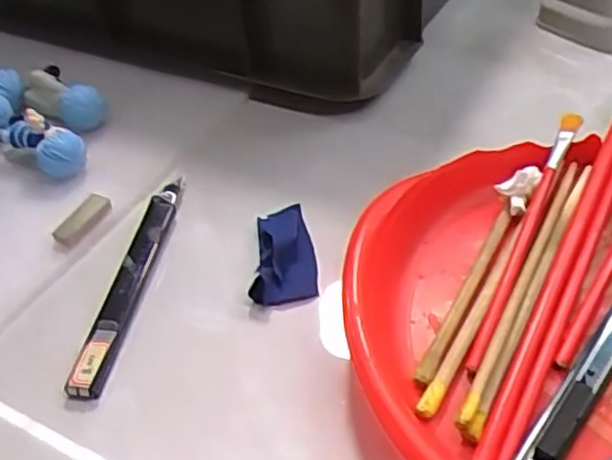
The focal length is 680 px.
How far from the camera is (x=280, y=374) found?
305 mm

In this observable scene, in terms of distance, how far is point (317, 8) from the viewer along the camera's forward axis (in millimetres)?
394

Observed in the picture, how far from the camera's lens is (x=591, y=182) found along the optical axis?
1.144 ft

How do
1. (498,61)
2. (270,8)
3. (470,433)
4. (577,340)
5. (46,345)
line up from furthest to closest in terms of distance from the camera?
(498,61) → (270,8) → (46,345) → (577,340) → (470,433)

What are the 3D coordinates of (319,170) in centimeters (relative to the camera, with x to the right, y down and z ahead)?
(0.8, -3.5, 40.6)

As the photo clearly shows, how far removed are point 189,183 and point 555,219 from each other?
0.679 ft

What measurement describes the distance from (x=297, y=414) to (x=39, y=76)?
0.290 metres

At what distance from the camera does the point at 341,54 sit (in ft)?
1.335

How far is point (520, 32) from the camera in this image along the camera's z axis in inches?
19.24

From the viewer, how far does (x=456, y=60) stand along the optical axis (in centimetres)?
48.2

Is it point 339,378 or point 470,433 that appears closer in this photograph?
point 470,433

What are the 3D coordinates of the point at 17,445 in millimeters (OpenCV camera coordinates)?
(-119, 89, 289)

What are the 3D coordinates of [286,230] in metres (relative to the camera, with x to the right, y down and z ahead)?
(-0.010, 0.000, 0.353)

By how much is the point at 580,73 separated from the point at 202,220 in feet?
0.907

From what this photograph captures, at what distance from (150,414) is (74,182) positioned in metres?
0.166

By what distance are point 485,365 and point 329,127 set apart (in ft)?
0.652

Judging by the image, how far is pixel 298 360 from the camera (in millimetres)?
308

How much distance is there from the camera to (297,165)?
16.36 inches

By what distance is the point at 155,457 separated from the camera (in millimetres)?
283

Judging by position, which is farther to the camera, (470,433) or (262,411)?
(262,411)

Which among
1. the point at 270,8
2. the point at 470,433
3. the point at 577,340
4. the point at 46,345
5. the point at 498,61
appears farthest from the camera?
the point at 498,61

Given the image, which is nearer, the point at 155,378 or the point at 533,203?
the point at 155,378

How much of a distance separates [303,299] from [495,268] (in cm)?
9.2
